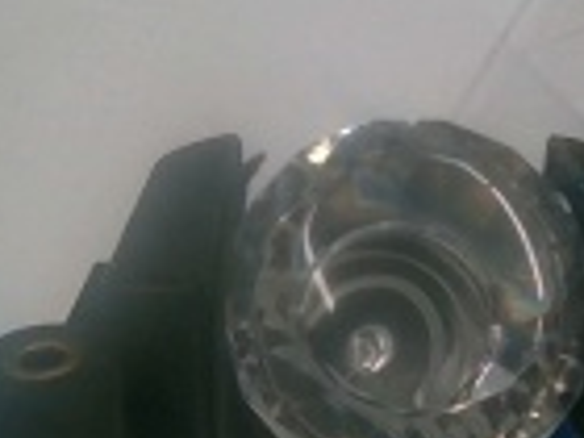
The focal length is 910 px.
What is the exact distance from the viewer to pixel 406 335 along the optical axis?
0.086 metres

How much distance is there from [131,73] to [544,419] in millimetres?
284

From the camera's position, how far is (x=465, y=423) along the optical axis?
82 mm

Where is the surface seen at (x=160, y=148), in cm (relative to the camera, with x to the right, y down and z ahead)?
(-4.6, -2.5, 32.1)

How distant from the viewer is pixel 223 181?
9.5 centimetres

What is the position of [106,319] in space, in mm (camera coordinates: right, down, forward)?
(-16, 8, 77)

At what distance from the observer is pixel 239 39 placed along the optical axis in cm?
35.9

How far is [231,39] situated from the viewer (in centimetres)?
35.9

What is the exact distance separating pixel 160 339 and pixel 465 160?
3.4cm

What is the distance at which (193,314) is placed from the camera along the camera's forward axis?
76 mm

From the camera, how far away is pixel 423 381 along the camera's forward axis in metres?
0.085

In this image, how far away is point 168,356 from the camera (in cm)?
7.6

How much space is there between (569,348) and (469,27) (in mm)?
305

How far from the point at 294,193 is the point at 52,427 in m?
0.033
